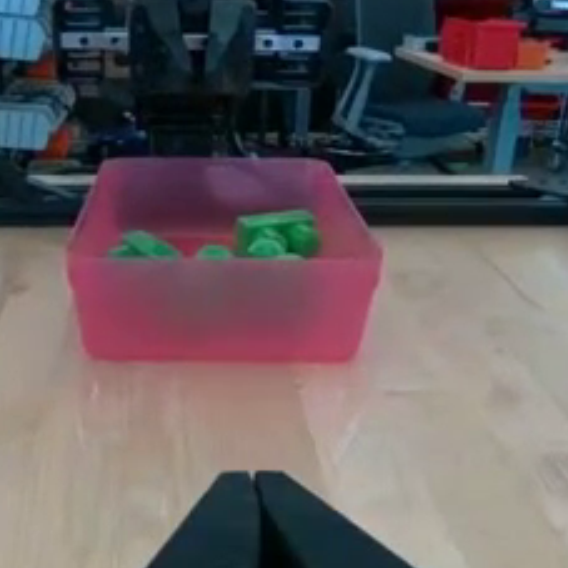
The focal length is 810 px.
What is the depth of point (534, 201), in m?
0.73
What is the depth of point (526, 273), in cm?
62.1
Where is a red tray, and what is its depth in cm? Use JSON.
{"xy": [226, 309], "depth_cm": 46.6}
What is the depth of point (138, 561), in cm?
32.8
